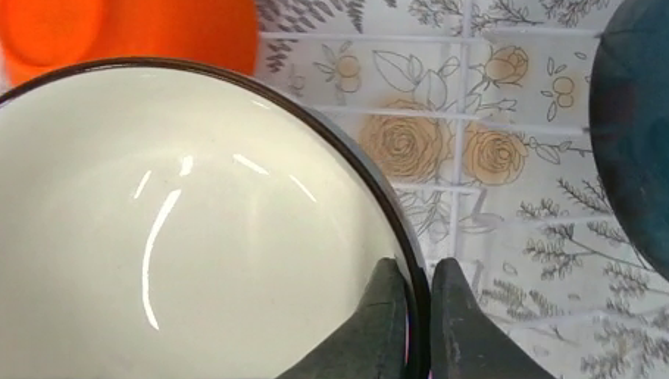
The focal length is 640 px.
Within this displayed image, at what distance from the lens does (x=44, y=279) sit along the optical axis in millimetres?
165

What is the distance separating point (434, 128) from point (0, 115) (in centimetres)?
17.9

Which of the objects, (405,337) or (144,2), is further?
(144,2)

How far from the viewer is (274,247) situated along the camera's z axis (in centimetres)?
15.8

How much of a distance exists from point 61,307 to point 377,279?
8.6 centimetres

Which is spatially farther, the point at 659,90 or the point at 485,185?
the point at 485,185

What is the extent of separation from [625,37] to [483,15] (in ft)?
0.36

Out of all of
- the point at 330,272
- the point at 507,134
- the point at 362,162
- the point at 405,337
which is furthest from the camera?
the point at 507,134

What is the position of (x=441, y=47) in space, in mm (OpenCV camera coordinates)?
(49, -64, 281)

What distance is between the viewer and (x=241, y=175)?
158 mm

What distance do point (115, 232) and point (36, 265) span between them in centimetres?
1.9

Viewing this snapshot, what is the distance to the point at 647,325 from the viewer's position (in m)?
0.25

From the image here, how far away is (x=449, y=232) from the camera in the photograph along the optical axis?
0.908ft

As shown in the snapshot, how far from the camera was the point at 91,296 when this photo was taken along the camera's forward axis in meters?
0.17

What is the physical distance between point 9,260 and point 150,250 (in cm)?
3.1

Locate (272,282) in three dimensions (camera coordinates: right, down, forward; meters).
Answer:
(-0.014, 0.023, 0.160)

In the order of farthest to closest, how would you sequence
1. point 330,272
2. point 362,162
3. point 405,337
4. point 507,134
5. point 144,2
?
point 507,134 → point 144,2 → point 330,272 → point 362,162 → point 405,337

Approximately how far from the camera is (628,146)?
167 millimetres

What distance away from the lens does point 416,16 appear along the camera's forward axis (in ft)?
0.94

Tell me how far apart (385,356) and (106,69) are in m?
0.09

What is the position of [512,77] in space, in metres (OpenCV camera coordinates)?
(0.078, -0.049, 0.271)

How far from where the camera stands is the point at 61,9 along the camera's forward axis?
24.3 cm
